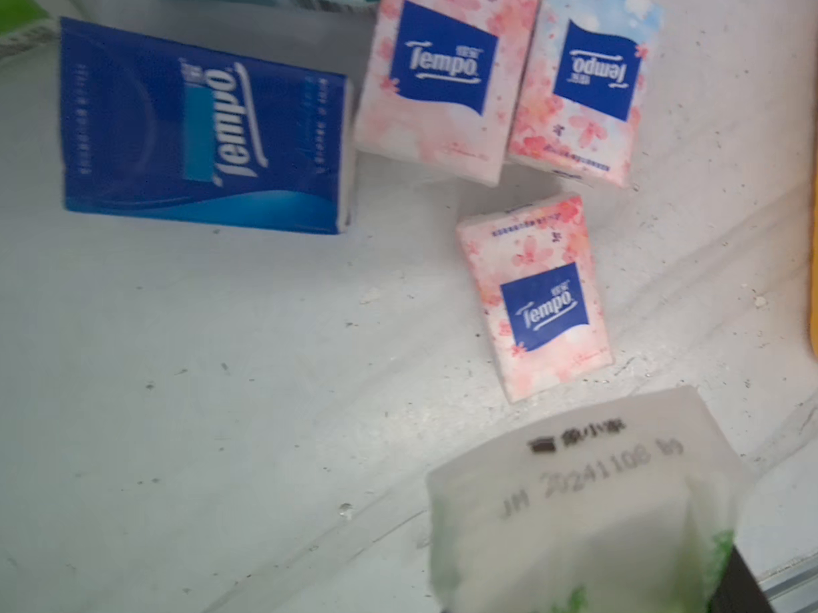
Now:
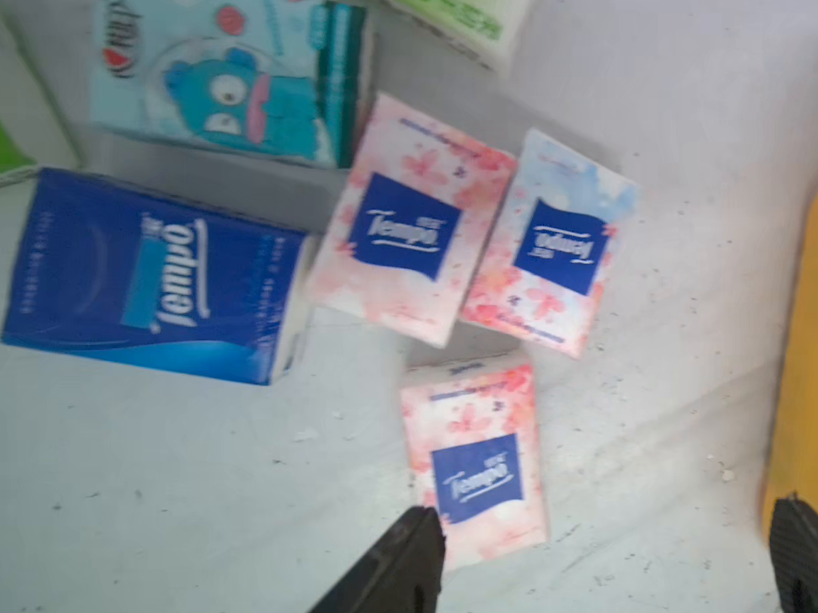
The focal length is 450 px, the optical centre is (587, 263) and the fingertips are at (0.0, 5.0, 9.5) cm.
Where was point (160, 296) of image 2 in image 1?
[216, 147]
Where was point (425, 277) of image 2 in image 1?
[471, 110]
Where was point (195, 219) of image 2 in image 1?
[234, 63]
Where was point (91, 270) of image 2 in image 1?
[141, 124]
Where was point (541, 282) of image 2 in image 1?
[582, 109]
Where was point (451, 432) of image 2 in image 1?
[516, 265]
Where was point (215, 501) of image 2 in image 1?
[298, 366]
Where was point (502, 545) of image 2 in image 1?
[575, 367]
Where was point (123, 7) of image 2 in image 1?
out of view
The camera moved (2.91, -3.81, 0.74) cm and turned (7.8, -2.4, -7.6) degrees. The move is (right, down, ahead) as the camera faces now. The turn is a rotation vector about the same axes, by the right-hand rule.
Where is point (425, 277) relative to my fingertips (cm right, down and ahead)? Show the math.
Same point in image 1: (471, 110)
Lens distortion: small, but non-square pixels can throw off triangulation
Depth ≈ 15.9 cm
Right of the camera = (x - centre x) · depth / focal length = (425 - 587) · 15.9 / 450 = -5.7 cm
Down from the camera = (y - centre y) · depth / focal length = (277 - 263) · 15.9 / 450 = 0.5 cm
Offset = (right, down, depth) - fingertips = (-5.7, 0.5, 15.9) - (0.0, 5.0, 9.5) = (-5.7, -4.5, 6.4) cm
Between the fingers? no
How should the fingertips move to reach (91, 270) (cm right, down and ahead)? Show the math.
Same point in image 1: (141, 124)
Lens distortion: small
Without the rotation = (141, 124) rotated by (-7.8, 2.4, 7.6) degrees = (209, 141)
Parallax in y = 141 - 270 = -129 px
Pixels from centre = 141 - 263 = -122 px
Depth = (focal length · move down - pixels from centre · move ahead) / parallax = (450 · (-3.81) - (-122) · 0.74) / (-129) = (-1714.5 - (-90.28)) / (-129) = -1624.22 / (-129) = 12.6 cm
Right of the camera = (x - centre x) · depth / focal length = (91 - 587) · 12.6 / 450 = -13.9 cm
Down from the camera = (y - centre y) · depth / focal length = (270 - 263) · 12.6 / 450 = 0.2 cm
Offset = (right, down, depth) - fingertips = (-13.9, 0.2, 12.6) - (0.0, 5.0, 9.5) = (-13.9, -4.8, 3.1) cm
Between the fingers? no
